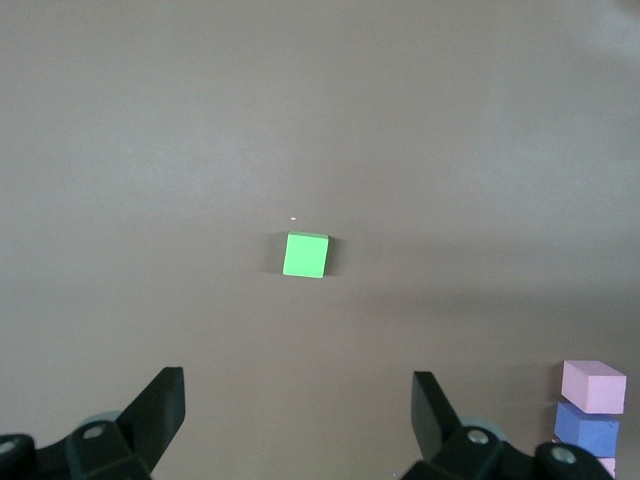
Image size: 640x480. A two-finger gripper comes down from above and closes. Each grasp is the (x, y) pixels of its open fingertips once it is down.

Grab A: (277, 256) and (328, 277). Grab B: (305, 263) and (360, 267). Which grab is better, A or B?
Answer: A

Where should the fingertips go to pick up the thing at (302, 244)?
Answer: [[281, 250], [331, 256]]

